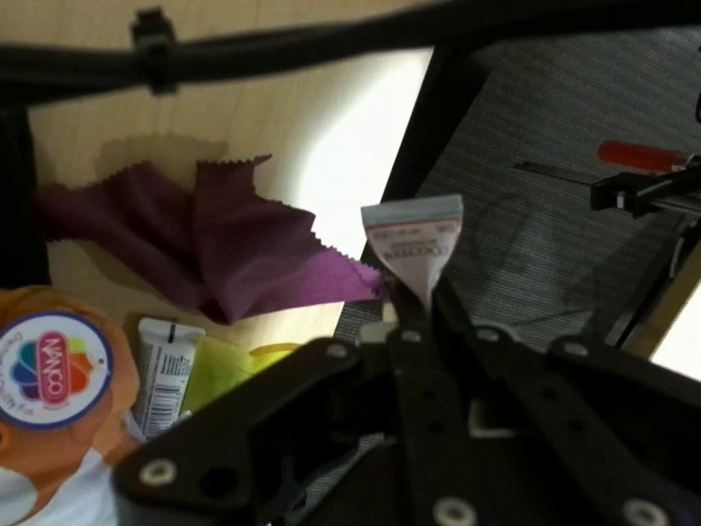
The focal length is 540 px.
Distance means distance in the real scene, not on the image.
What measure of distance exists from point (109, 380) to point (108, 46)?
136 mm

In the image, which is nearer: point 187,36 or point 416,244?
point 416,244

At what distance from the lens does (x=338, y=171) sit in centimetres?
26.4

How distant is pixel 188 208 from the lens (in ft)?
0.783

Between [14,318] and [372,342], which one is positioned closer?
[372,342]

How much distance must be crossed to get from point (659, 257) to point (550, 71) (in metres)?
0.571

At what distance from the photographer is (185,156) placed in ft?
0.781

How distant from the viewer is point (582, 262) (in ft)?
4.235

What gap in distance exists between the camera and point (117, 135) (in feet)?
0.745

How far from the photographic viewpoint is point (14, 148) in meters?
0.203

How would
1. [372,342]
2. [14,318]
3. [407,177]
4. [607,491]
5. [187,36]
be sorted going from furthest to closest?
[407,177] > [187,36] > [14,318] > [372,342] > [607,491]

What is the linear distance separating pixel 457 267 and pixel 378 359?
3.637ft

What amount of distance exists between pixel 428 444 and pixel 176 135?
0.638 ft

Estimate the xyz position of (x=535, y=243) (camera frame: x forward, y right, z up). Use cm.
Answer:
(124.0, 41.9, 4.4)

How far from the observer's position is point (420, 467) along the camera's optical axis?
0.078 m

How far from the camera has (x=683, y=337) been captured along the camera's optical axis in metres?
0.457

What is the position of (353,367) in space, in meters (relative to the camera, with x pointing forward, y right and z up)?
(0.120, 0.001, -0.023)

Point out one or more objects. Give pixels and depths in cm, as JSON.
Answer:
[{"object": "dog-shaped pouch", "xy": [0, 467], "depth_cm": 18.5}, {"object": "barcode", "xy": [166, 376], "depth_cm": 25.3}, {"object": "purple cloth", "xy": [248, 256], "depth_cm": 24.3}, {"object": "small tube", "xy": [414, 241], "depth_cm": 15.2}]
